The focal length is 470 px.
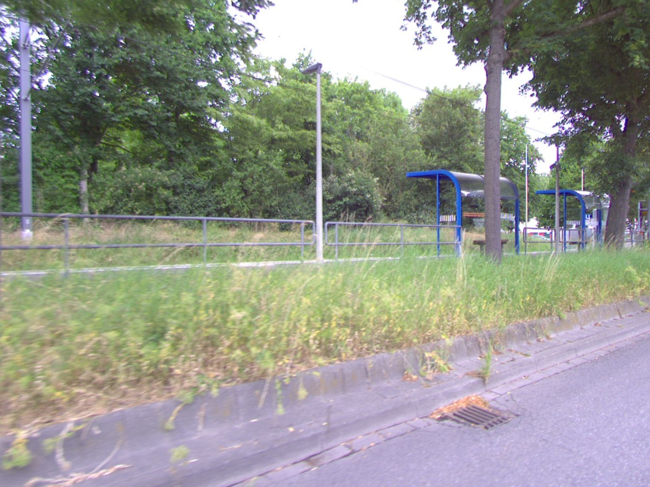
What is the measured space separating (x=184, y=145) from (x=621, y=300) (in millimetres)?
19219

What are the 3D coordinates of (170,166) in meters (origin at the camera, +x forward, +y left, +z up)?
(21.63, 6.86, 3.34)

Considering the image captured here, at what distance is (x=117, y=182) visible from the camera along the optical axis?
19.7 metres

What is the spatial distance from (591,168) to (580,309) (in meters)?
8.33

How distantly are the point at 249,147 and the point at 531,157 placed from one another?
94.3 feet

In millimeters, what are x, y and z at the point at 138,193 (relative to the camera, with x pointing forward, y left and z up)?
(19969, 7631, 1989)

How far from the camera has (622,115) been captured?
14037mm

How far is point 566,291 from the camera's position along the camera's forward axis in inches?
263

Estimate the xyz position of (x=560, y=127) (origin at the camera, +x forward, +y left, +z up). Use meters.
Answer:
(12.37, -6.40, 3.03)

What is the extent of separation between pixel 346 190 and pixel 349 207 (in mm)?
915

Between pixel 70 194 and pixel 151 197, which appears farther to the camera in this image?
pixel 151 197

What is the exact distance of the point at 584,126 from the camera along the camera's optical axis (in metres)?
12.0

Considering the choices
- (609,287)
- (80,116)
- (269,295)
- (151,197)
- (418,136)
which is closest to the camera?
(269,295)

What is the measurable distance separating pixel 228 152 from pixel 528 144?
2611 centimetres

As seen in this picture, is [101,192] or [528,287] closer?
[528,287]

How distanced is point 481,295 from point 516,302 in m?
0.53

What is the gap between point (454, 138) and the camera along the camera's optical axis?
3073 cm

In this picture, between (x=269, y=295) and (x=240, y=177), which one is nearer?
(x=269, y=295)

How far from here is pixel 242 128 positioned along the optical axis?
24234 mm

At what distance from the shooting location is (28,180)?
16.9 m

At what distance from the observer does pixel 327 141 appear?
29.9 metres

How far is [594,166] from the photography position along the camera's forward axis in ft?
44.7

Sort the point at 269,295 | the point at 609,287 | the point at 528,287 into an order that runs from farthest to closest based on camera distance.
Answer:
the point at 609,287 → the point at 528,287 → the point at 269,295
